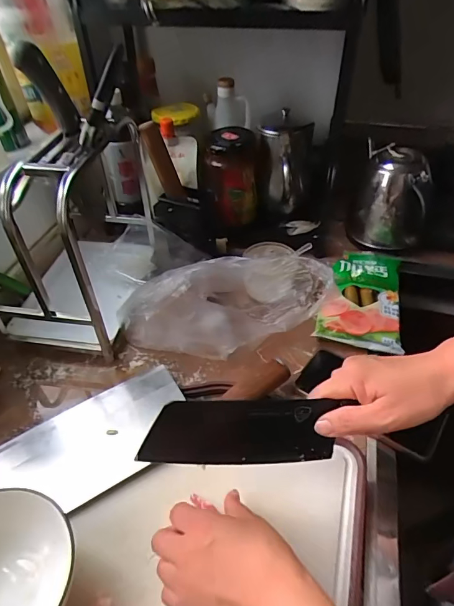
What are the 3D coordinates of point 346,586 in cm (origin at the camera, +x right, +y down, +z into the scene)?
(10.1, 23.9, 34.5)

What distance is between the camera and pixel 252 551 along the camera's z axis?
0.28 meters

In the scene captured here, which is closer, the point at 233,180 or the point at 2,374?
the point at 2,374

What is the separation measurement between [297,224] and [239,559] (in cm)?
55.5

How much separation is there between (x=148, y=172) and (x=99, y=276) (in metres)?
0.19

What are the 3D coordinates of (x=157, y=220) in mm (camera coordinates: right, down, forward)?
(-110, -130, 644)

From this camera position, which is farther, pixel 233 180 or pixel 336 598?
pixel 233 180

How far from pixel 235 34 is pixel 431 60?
1.595 feet

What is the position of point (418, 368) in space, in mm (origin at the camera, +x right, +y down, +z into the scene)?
(150, 51, 321)

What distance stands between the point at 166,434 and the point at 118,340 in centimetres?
27.5

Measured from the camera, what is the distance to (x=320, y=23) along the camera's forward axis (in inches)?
21.53

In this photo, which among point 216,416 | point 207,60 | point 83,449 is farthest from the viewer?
point 207,60

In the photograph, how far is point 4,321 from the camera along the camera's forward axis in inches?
21.26

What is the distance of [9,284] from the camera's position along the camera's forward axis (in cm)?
57.2

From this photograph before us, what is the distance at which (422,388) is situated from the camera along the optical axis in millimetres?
311

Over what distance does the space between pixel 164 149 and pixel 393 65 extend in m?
0.57

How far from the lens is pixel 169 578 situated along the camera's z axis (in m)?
0.31

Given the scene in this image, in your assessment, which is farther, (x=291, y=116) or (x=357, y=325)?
(x=291, y=116)

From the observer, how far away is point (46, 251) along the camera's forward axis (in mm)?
630

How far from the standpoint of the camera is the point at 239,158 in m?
0.66

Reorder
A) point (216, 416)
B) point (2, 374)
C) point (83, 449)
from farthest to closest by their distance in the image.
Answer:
1. point (2, 374)
2. point (83, 449)
3. point (216, 416)

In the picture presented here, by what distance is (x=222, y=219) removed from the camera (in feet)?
2.36

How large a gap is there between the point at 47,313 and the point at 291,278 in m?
0.33
